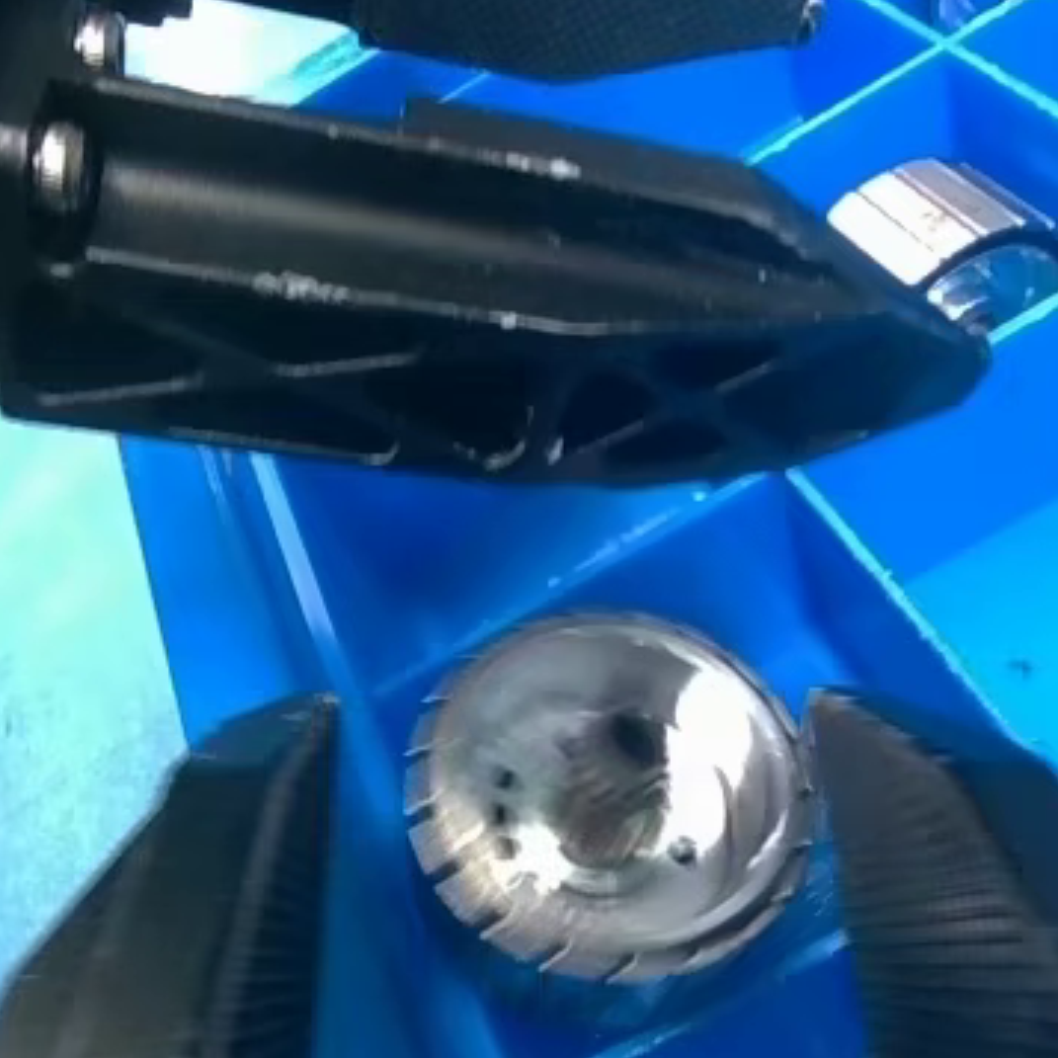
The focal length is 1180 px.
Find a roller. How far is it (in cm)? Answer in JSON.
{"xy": [606, 786], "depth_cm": 11.9}
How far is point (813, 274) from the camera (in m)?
0.087
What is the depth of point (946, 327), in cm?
9.2
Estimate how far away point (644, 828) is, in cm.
11.6
